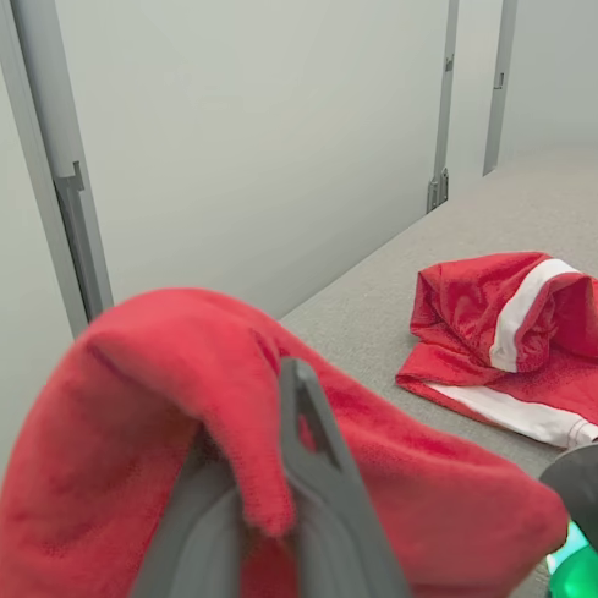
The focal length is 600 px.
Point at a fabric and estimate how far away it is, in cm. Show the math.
Pixel: (522, 327)
Opposite edges: (488, 422), (555, 258)
Size in pixels = √((555 - 488)² + (422 - 258)²) = 177 px
Physical size ≈ 13.2 cm
Distance = focal length × physical size / size in pixels = 600 × 13.2 / 177 = 44.7 cm
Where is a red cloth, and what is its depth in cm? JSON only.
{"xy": [169, 363], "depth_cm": 8.0}
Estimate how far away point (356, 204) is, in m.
1.240
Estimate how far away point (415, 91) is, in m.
1.289
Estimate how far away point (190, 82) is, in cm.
79.0
